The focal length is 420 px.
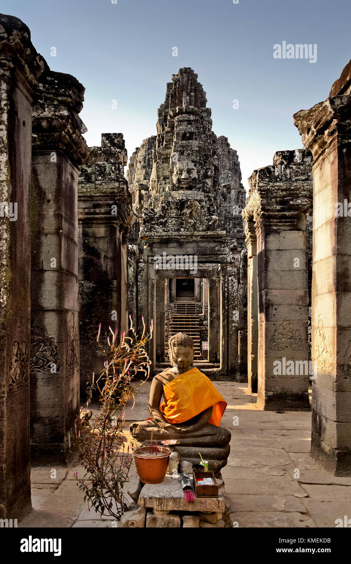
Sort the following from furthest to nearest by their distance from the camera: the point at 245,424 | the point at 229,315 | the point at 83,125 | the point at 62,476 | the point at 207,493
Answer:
1. the point at 229,315
2. the point at 245,424
3. the point at 83,125
4. the point at 62,476
5. the point at 207,493

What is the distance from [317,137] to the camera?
480 cm

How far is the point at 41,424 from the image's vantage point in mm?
4523

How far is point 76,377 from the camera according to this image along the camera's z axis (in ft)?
17.0

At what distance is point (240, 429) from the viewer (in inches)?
247

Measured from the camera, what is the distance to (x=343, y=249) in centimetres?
437

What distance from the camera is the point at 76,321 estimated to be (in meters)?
5.20

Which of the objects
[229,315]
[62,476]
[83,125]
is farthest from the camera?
[229,315]

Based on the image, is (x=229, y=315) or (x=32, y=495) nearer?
(x=32, y=495)

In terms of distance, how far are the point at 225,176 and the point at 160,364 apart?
27068 mm

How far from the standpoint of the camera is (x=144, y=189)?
31.3m

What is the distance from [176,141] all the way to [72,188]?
16.5 metres

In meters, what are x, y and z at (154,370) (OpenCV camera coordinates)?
(-0.56, 2.32, 10.97)

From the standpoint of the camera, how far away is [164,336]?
12.1 metres

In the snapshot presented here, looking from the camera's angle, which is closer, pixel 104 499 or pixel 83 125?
pixel 104 499

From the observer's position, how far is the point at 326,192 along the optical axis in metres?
4.76

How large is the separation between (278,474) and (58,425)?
239 centimetres

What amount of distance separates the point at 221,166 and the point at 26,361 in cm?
3513

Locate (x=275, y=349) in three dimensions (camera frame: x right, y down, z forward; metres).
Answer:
(1.79, 1.20, 7.50)

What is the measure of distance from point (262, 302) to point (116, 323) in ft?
8.93

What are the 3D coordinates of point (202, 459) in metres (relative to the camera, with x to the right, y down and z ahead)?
(0.22, 1.47, 3.47)

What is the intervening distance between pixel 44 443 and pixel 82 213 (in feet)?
14.5

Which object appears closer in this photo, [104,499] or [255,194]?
[104,499]
